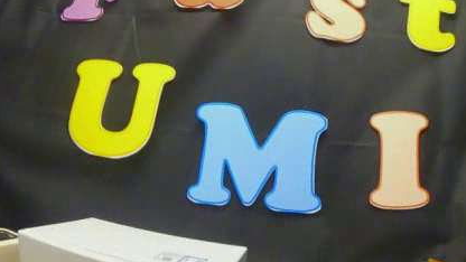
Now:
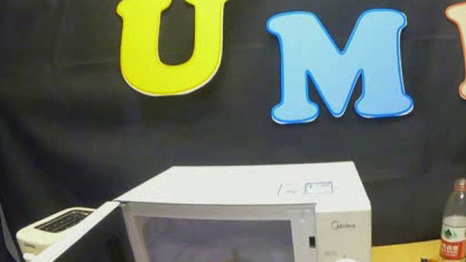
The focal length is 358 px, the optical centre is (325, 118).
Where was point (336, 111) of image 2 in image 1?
[246, 200]
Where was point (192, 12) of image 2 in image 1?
[136, 86]
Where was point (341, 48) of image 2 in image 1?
[260, 144]
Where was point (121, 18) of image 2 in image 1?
[78, 77]
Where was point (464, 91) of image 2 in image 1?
[374, 198]
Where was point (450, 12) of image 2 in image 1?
[375, 120]
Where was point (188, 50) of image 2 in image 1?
[126, 121]
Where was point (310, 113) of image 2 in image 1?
[222, 198]
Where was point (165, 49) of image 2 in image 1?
[107, 115]
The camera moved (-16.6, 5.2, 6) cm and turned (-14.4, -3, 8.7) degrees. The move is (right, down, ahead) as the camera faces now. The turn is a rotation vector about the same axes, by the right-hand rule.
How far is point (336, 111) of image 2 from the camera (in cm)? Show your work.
In image 1: (246, 200)
Lens distortion: too large to triangulate
Depth ≈ 84.6 cm
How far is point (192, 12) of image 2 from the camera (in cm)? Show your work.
In image 1: (136, 86)
Lens distortion: too large to triangulate
Depth ≈ 81.3 cm
